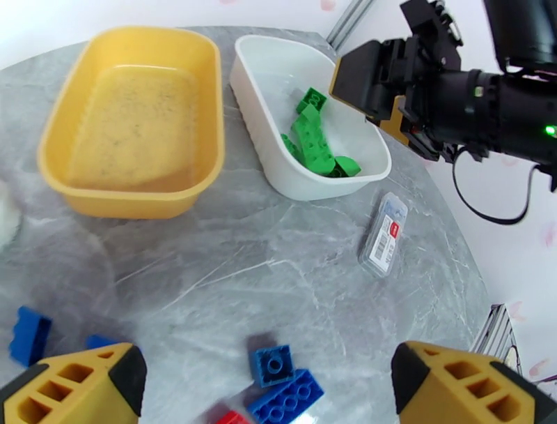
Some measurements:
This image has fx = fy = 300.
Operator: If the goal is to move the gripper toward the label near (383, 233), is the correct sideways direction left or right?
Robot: right
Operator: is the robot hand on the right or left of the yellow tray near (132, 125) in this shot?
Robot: right
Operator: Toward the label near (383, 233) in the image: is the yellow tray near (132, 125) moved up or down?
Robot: down
